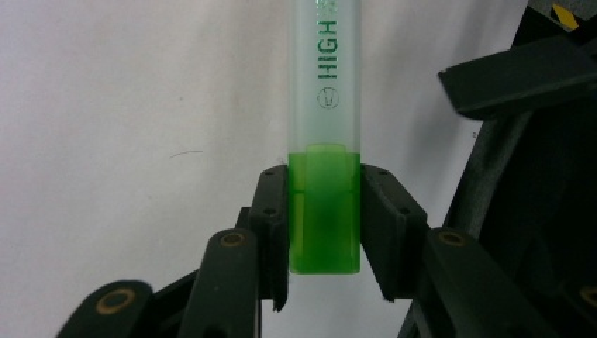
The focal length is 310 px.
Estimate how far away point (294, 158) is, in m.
0.087
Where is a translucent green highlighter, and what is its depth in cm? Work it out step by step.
Position in the image: (324, 140)
Opposite edges: (289, 136), (359, 136)
Size in pixels = 359 − 289 = 70 px
Real size ≈ 2.0 cm
Depth = focal length × real size / size in pixels = 310 × 2.0 / 70 = 8.9 cm
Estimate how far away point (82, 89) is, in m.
0.134
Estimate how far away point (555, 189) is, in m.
0.220
